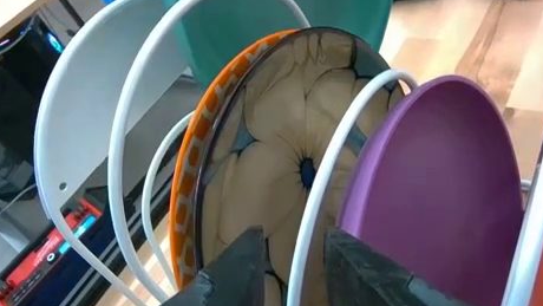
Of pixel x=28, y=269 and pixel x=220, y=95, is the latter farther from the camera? Nope.
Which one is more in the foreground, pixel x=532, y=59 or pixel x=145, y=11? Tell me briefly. Closer: pixel x=145, y=11
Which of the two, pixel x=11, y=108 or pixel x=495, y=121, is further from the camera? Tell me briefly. I'd go with pixel x=11, y=108.
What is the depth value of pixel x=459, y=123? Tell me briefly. 23.2 cm.
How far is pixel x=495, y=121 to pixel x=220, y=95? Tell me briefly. Roughly 17.9 cm in a straight line.
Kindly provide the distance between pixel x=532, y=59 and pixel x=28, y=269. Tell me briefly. About 124.2 cm.
